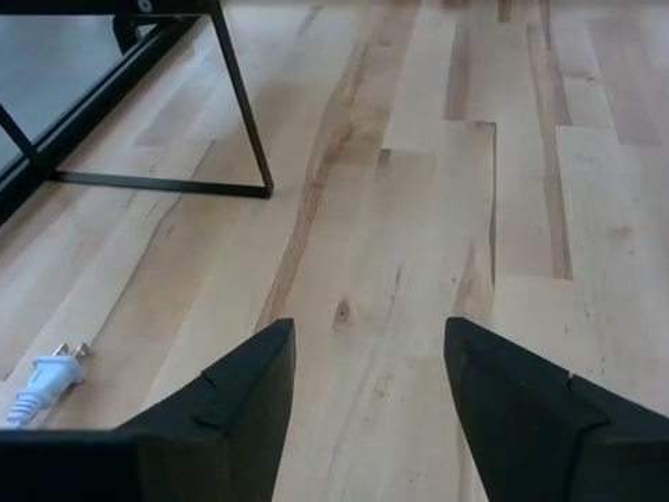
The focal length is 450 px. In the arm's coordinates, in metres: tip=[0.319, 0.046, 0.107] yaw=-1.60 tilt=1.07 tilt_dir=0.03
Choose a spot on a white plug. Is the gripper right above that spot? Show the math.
White plug: pixel (59, 371)
Where the gripper would land: (383, 477)
Gap right in the image ≈ -0.165 m
Gap up in the image ≈ 0.050 m
Image right, in the arm's axes = (cos(yaw), sin(yaw)) = (cos(-1.60), sin(-1.60)) = (-0.029, -1.000)
Image up, in the arm's axes = (-sin(yaw), cos(yaw)) = (1.000, -0.029)
Move = gap right × image right + gap up × image up = -0.165 × (-0.029, -1.000) + 0.050 × (1.000, -0.029) = (0.055, 0.164) m
Target = tip + move = (0.319, 0.046) + (0.055, 0.164) = (0.374, 0.210) m
Distance to move = √(0.055² + 0.164²) = 0.173 m
Lined up (within 0.02 m)? 0.173 ≥ 0.02, so no
